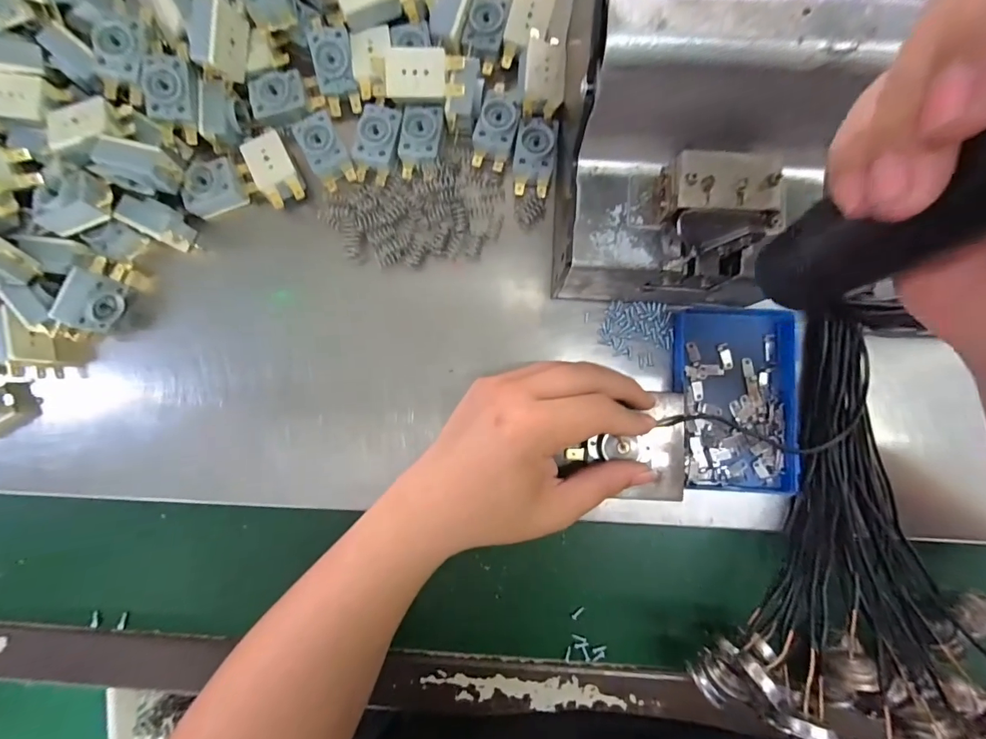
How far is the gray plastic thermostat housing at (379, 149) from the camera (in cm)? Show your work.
Edge pixels: (375, 103), (360, 182)
Physical span ≈ 5.3 cm
Apparent span = √((375 - 360)² + (182 - 103)²) = 80 px
Focal length ≈ 430 px
Depth = focal length · physical span / apparent span = 430 · 5.3 / 80 = 28.5 cm
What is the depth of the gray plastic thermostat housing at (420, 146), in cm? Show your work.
Edge pixels: (421, 105), (410, 178)
Physical span ≈ 5.0 cm
Apparent span = √((421 - 410)² + (178 - 105)²) = 74 px
Depth = focal length · physical span / apparent span = 430 · 5.0 / 74 = 29.1 cm
